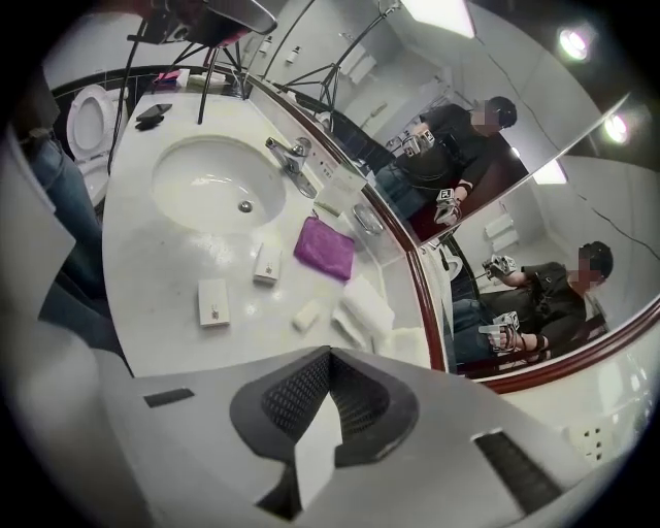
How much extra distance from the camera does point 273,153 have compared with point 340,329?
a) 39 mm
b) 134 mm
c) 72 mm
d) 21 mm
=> b) 134 mm
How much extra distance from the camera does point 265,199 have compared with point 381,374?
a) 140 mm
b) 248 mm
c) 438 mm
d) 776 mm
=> c) 438 mm
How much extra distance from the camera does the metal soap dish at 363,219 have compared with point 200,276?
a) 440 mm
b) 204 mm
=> b) 204 mm
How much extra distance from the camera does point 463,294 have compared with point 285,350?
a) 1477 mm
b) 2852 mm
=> a) 1477 mm
